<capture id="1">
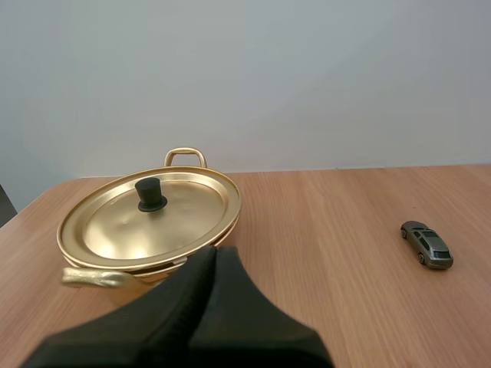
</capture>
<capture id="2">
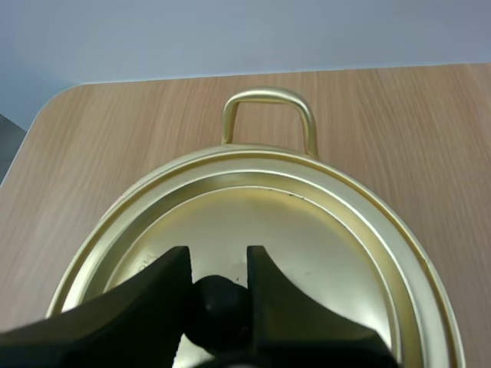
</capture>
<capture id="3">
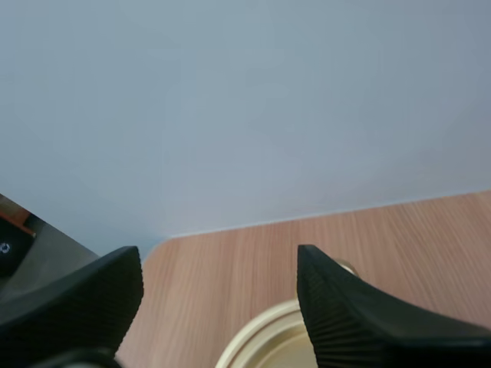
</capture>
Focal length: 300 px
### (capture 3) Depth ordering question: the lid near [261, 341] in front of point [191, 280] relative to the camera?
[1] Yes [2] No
[1]

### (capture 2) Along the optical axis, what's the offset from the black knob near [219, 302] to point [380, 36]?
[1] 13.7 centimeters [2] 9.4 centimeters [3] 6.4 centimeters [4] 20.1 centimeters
[1]

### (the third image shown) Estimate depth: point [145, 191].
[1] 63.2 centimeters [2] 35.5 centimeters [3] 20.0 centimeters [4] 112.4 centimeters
[2]

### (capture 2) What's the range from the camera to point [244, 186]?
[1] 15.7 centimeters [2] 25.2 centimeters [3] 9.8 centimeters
[1]

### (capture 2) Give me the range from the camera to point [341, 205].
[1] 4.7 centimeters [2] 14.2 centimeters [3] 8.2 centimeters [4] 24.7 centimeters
[2]

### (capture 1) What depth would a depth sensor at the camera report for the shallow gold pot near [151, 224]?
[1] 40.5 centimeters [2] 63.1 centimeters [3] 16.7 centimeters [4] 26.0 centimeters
[4]

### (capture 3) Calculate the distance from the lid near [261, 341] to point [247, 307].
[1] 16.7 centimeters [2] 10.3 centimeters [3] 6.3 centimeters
[2]

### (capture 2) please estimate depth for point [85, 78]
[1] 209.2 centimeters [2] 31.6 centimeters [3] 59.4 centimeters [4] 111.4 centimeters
[2]

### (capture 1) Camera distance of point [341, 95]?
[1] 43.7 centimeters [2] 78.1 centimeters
[1]

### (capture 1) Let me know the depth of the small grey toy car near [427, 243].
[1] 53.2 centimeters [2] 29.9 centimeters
[2]

